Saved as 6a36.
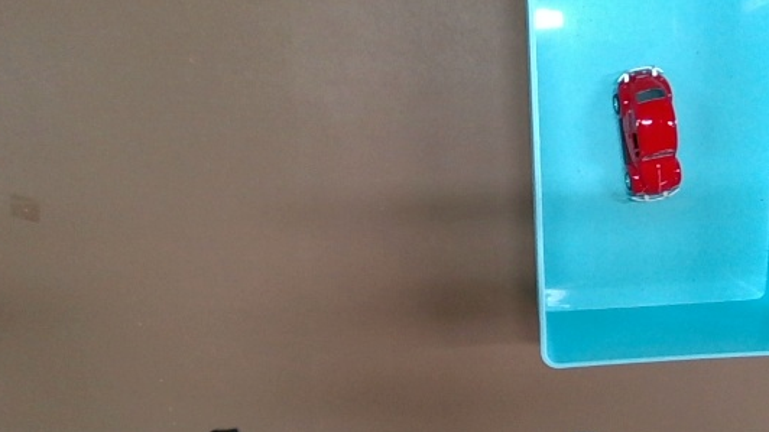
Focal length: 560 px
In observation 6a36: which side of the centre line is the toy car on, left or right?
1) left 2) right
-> 2
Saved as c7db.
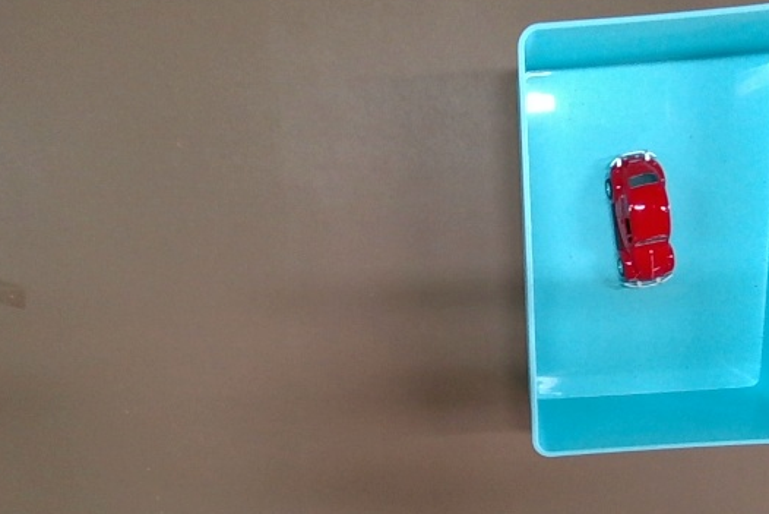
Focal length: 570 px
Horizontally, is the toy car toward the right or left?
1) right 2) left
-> 1
